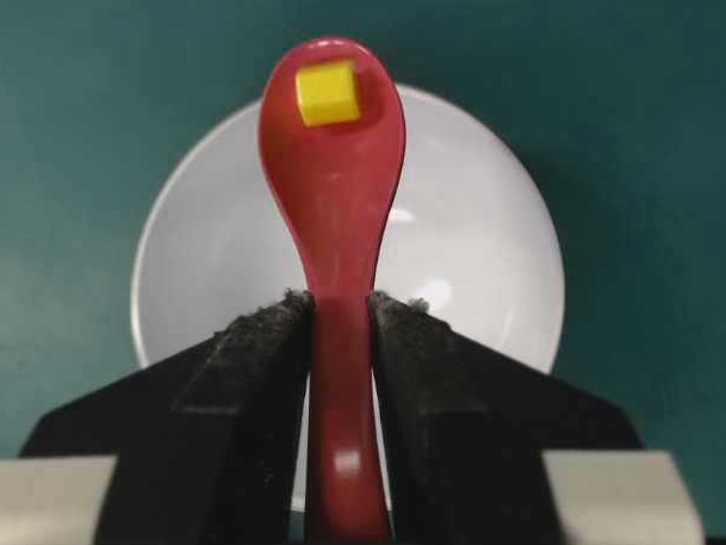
1. how far away is the spot at 719,346 from the spot at 516,216
In mm, please. Return JSON.
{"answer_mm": 105}
2. Straight-line distance, the spot at 491,18 to the spot at 336,332 (mm)? Return JSON.
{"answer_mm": 231}
3. What is the depth value of the spot at 516,216 (mm)? Return JSON.
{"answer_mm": 275}
